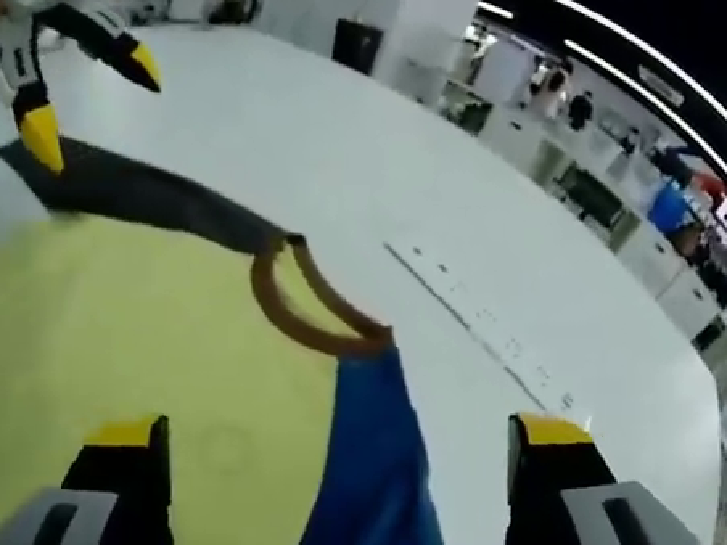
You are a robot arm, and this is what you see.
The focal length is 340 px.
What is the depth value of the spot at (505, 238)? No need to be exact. around 0.48 m
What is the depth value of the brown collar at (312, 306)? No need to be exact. around 0.27 m
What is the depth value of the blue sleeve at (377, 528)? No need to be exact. around 0.16 m
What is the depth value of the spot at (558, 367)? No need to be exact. around 0.32 m
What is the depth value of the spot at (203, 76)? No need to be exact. around 0.61 m
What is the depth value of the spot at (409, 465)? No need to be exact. around 0.20 m
